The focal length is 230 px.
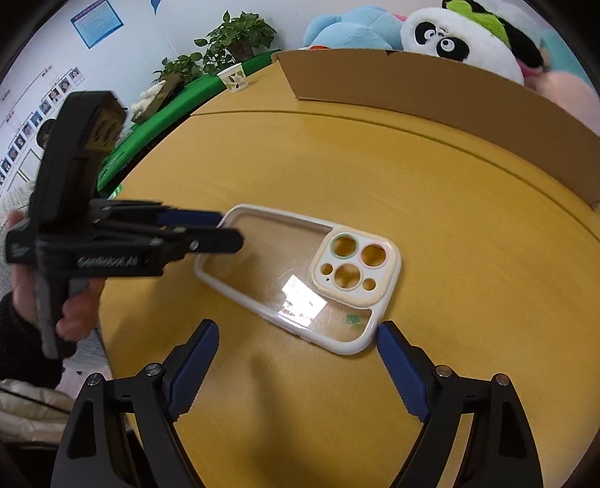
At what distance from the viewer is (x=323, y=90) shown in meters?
0.272

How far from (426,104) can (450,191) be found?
0.130m

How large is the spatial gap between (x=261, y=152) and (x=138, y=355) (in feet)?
0.887

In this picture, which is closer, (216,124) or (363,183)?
(363,183)

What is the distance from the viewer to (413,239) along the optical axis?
14.9cm

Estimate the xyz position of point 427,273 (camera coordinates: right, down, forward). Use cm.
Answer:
(8.3, 0.8, 13.4)

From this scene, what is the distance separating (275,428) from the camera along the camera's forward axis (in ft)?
0.384

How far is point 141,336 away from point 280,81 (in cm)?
56.9

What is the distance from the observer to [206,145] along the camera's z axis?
350 mm

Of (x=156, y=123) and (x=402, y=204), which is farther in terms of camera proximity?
(x=156, y=123)

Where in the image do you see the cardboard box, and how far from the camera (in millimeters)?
(431, 90), 172 millimeters

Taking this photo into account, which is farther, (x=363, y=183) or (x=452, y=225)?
(x=363, y=183)

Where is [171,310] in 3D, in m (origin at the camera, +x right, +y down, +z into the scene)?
(-0.117, 0.045, 0.191)

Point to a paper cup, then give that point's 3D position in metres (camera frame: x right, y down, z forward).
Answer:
(233, 79), at (-0.171, -0.478, 0.457)

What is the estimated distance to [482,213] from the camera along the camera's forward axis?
138 mm

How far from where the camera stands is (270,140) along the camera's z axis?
0.913 ft

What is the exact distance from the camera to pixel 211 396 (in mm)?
139

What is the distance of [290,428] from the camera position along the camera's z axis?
115mm

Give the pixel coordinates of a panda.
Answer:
[465, 33]

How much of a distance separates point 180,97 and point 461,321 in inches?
59.02
